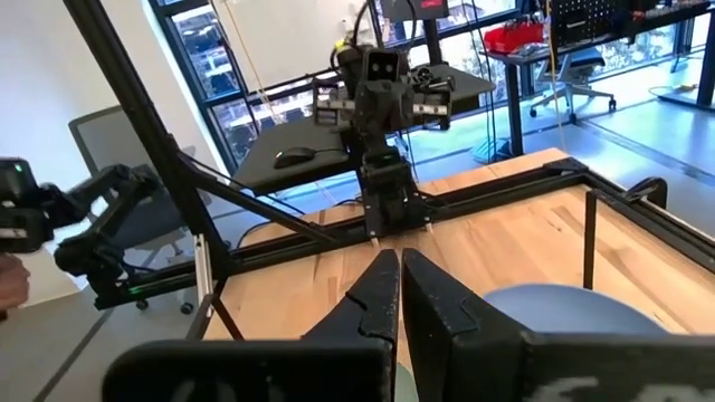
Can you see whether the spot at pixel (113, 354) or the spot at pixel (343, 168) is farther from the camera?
The spot at pixel (113, 354)
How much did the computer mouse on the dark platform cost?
I can't tell from the photo what the mouse cost.
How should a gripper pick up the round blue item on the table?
Grip it gently by the rim and keep it level.
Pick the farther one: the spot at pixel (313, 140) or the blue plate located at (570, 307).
The spot at pixel (313, 140)
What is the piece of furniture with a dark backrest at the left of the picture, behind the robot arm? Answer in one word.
Chair
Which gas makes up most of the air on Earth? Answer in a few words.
Nitrogen gas
